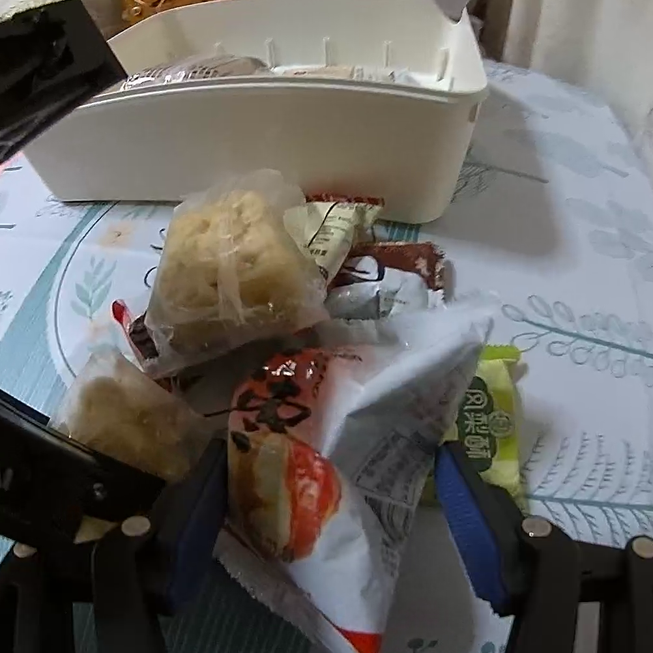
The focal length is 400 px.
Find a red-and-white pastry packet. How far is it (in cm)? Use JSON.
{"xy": [334, 431], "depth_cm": 9.5}
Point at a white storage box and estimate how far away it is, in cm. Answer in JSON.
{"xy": [396, 143], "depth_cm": 16.3}
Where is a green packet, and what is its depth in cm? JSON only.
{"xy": [487, 419], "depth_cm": 14.2}
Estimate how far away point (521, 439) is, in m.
0.154
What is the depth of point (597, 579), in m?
0.058
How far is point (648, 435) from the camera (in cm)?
14.9
